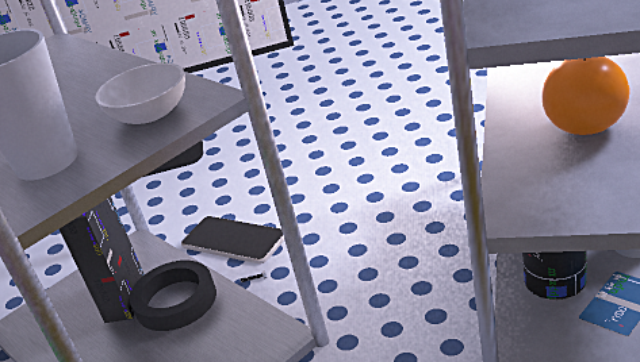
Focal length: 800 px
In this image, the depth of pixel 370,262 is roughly 1.025 m.
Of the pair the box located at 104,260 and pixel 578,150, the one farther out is the box located at 104,260.
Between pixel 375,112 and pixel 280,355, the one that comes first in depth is pixel 280,355.
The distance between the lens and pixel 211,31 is 1.301 m.
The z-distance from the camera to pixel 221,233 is 1.133 m.
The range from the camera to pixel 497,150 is 0.818 m.
